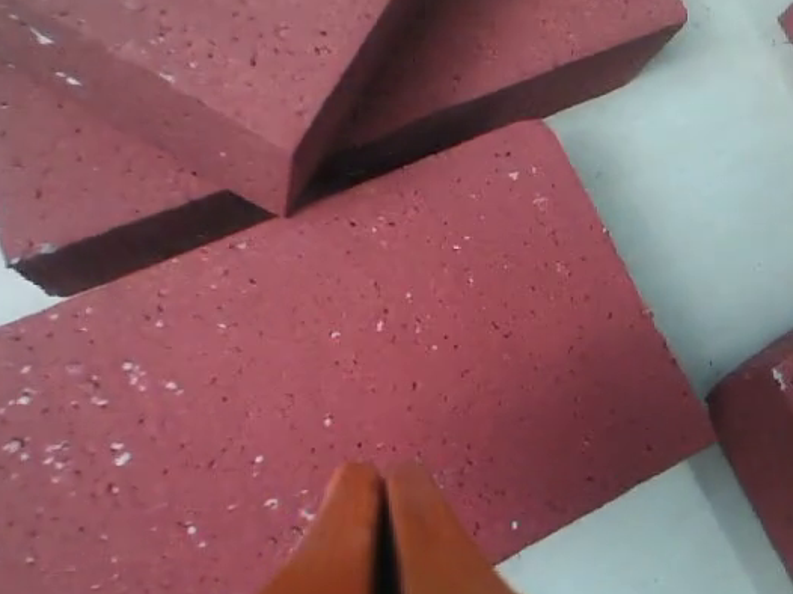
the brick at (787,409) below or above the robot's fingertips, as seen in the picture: above
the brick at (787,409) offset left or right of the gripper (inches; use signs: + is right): 5
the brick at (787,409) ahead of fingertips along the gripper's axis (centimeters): 10
